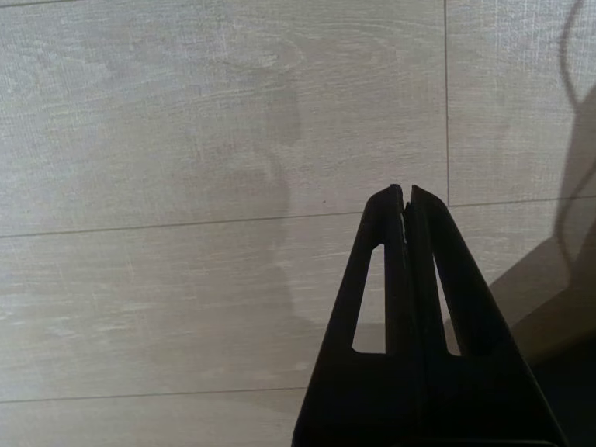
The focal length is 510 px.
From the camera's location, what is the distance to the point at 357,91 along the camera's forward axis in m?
0.415

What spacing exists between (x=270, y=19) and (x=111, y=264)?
0.278 m

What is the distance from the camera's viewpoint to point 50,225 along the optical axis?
0.505 m

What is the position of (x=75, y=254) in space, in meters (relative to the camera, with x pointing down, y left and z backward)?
(0.030, 0.211, -0.514)

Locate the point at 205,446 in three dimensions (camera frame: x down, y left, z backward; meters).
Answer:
(0.256, 0.104, -0.593)

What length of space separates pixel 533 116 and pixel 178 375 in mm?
438

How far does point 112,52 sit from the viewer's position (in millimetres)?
432

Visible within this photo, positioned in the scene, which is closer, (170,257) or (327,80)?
(327,80)

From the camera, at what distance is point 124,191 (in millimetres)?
480

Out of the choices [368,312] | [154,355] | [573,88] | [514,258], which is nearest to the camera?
[573,88]

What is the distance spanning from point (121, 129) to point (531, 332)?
16.97 inches

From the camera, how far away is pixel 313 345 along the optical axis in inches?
20.51

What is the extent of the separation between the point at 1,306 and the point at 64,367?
3.52 inches

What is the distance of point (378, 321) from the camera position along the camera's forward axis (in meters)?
0.497

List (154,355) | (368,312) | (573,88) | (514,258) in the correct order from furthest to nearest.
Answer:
1. (154,355)
2. (368,312)
3. (514,258)
4. (573,88)

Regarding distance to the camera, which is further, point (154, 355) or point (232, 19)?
point (154, 355)

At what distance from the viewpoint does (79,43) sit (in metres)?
0.433

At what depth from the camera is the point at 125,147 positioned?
463 mm

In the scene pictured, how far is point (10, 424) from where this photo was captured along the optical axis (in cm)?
61.7

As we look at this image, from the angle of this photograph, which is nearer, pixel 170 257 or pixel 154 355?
pixel 170 257

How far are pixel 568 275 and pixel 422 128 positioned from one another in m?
0.203

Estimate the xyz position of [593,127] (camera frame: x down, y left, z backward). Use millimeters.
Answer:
(-81, -250, -398)

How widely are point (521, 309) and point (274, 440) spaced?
12.24 inches
